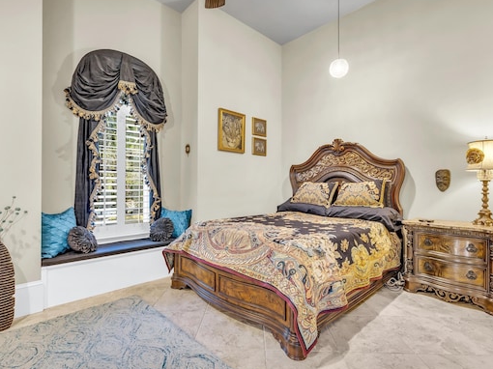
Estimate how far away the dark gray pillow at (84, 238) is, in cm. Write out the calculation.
Edges: (67, 241), (97, 241)
Real size ~ 31.2 cm
Apparent size = 97 - 67 = 30 px
Focal length ~ 270 px
Distance from the camera = focal length * real size / apparent size = 270 * 31.2 / 30 = 280.8 cm
